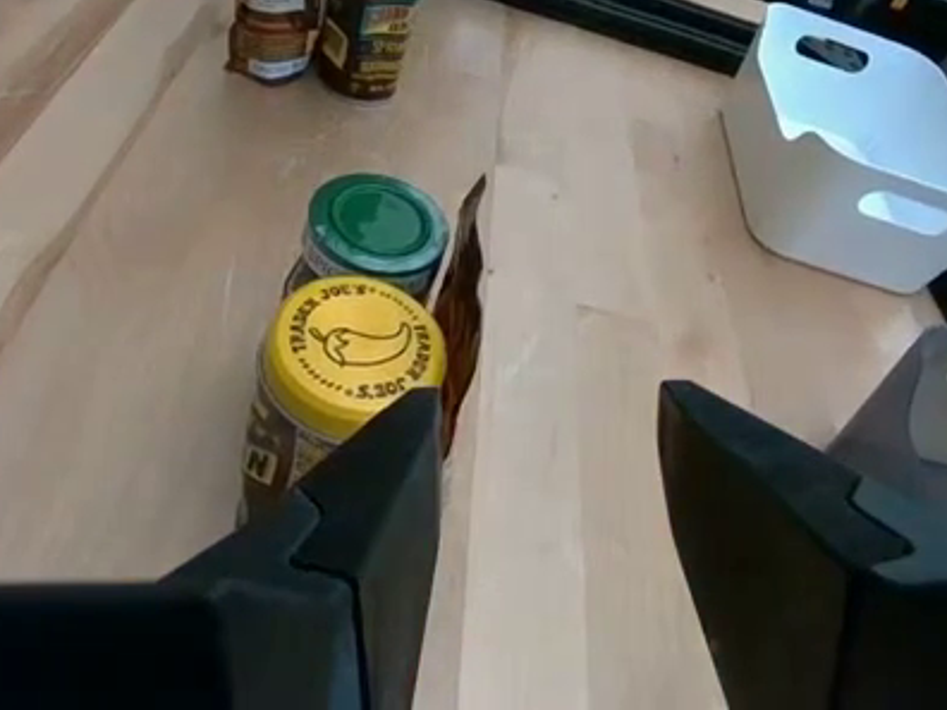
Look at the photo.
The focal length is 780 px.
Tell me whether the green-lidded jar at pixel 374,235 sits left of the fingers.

yes

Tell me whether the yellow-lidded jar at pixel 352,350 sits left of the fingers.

yes

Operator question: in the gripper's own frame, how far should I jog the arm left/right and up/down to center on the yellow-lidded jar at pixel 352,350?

left by 4.0 centimeters; down by 3.1 centimeters

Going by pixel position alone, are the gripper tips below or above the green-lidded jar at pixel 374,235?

below

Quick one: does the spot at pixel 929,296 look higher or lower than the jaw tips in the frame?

higher

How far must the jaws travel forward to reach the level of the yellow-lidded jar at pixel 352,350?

8.6 centimeters

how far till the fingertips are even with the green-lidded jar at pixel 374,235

12.9 centimeters

